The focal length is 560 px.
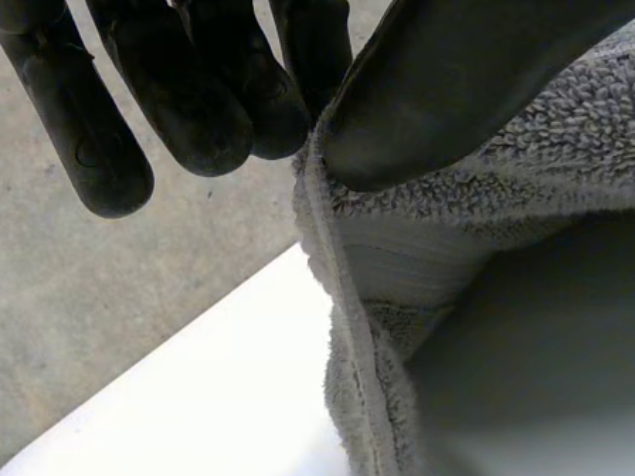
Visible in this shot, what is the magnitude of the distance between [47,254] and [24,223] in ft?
0.124

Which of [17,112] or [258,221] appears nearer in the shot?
[17,112]

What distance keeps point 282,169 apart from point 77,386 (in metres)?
0.312

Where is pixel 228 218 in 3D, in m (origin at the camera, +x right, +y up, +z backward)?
(-0.096, 0.021, -0.595)

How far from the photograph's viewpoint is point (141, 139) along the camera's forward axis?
1.823ft

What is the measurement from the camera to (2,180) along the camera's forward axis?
1.695ft

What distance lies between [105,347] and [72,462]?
5.23 inches

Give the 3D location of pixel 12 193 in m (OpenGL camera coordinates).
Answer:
(-0.299, 0.044, -0.521)

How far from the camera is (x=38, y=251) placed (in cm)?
53.5

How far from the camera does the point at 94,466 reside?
0.433 meters

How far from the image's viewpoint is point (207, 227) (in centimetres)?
58.8

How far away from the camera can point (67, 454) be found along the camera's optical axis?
481 mm

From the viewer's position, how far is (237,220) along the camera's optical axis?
0.598m

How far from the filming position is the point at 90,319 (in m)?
0.559

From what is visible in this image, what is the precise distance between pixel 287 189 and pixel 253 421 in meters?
0.296

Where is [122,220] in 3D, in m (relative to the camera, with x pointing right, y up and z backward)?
(-0.201, 0.018, -0.559)

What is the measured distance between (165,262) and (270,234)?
11.7 cm

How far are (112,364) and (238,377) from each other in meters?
0.207

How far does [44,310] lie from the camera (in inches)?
21.41
